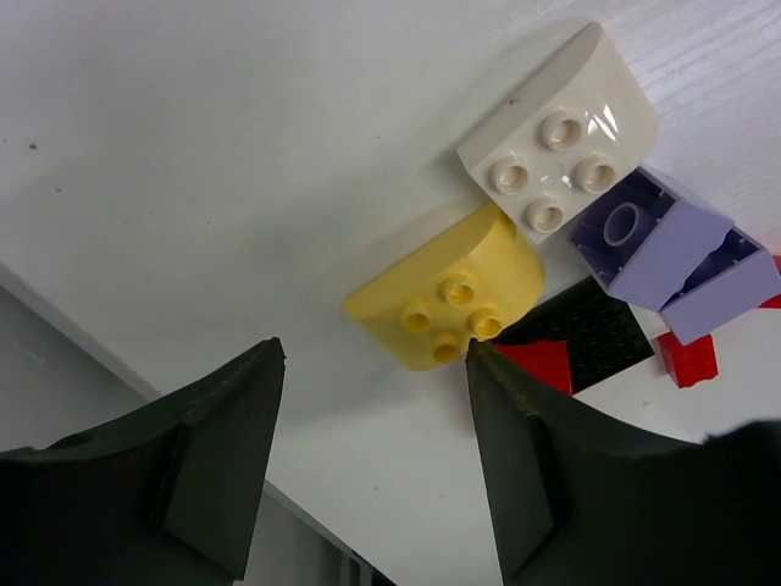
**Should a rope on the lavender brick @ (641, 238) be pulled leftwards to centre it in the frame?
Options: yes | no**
yes

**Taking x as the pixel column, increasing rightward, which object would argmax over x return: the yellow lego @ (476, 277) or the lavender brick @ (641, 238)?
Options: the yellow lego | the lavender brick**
the lavender brick

